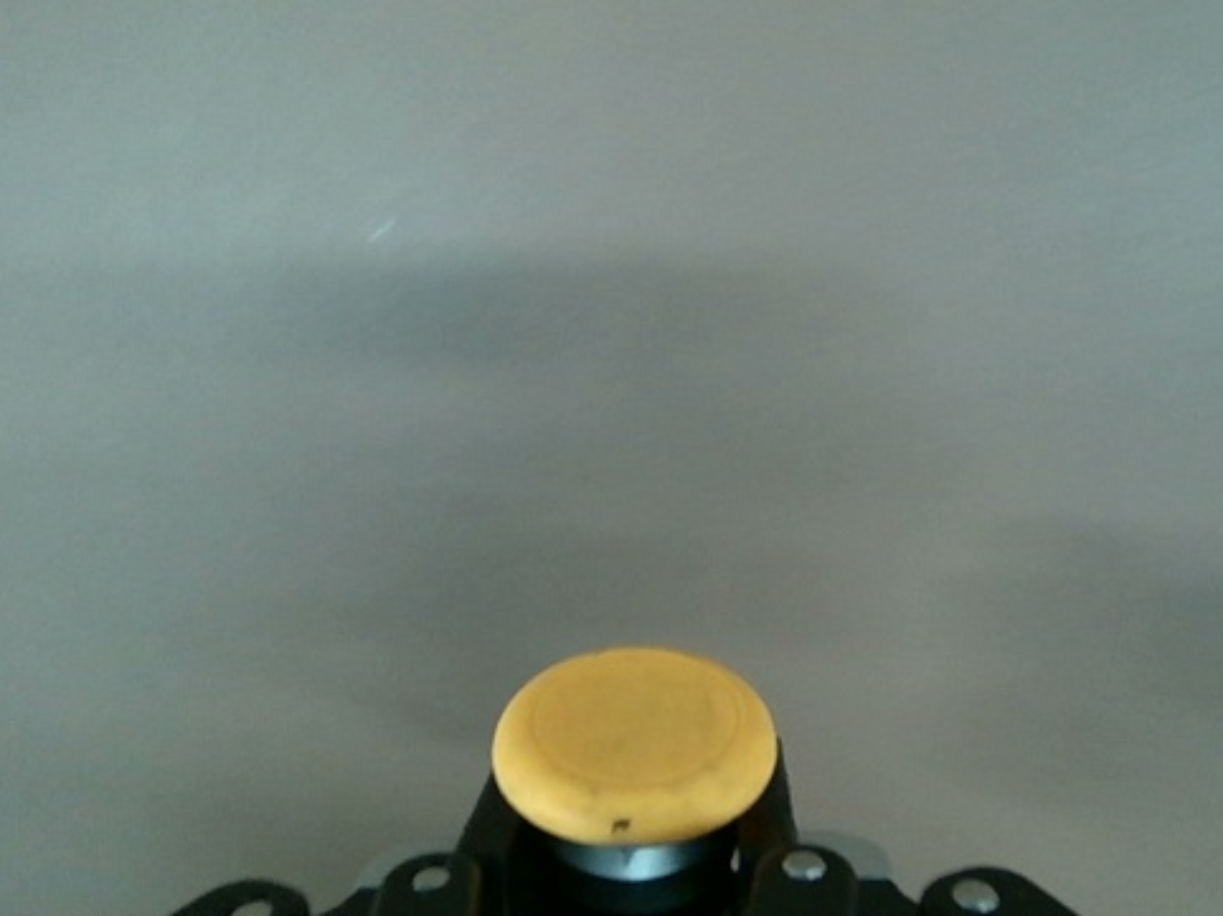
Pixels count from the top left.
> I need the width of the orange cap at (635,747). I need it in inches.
1.5 inches
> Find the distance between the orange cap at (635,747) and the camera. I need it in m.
0.134 meters
